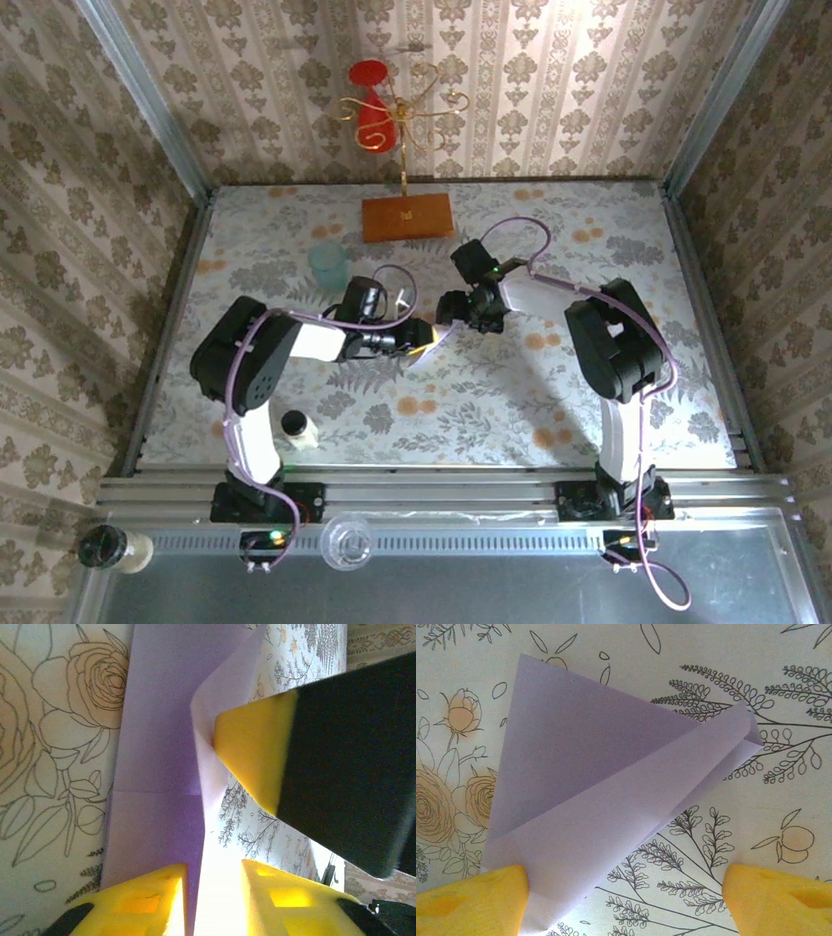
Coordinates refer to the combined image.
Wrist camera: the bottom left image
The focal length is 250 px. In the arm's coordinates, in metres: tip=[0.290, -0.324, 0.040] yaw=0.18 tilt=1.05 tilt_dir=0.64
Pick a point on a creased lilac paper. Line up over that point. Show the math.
Creased lilac paper: pixel (156, 722)
Spot straight below the gripper: (170, 861)
Gap right in the image ≈ -0.007 m
Gap up in the image ≈ 0.057 m
Image right, in the arm's axes = (cos(yaw), sin(yaw)) = (cos(0.18), sin(0.18)) = (0.984, 0.179)
Image up, in the arm's axes = (-sin(yaw), cos(yaw)) = (-0.179, 0.984)
Move = gap right × image right + gap up × image up = -0.007 × (0.984, 0.179) + 0.057 × (-0.179, 0.984) = (-0.017, 0.055) m
New position = tip + move = (0.290, -0.324) + (-0.017, 0.055) = (0.273, -0.269) m
Length of the move = √((-0.017)² + 0.055²) = 0.058 m
Lined up before moving (within 0.02 m)? 0.058 ≥ 0.02, so no
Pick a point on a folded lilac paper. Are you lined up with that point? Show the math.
Folded lilac paper: pixel (156, 754)
Spot straight below the gripper: (170, 861)
Gap right in the image ≈ -0.007 m
Gap up in the image ≈ 0.045 m
Image right, in the arm's axes = (cos(yaw), sin(yaw)) = (cos(0.18), sin(0.18)) = (0.984, 0.179)
Image up, in the arm's axes = (-sin(yaw), cos(yaw)) = (-0.179, 0.984)
Move = gap right × image right + gap up × image up = -0.007 × (0.984, 0.179) + 0.045 × (-0.179, 0.984) = (-0.015, 0.043) m
New position = tip + move = (0.290, -0.324) + (-0.015, 0.043) = (0.275, -0.281) m
Length of the move = √((-0.015)² + 0.043²) = 0.046 m
Lined up (within 0.02 m)? 0.046 ≥ 0.02, so no
